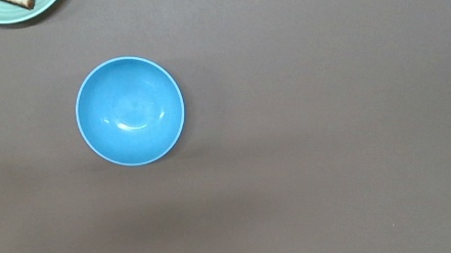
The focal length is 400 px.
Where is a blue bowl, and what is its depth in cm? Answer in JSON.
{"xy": [129, 100], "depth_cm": 52.1}
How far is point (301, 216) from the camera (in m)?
0.58
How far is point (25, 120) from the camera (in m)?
0.54
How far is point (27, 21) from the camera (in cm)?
50.6
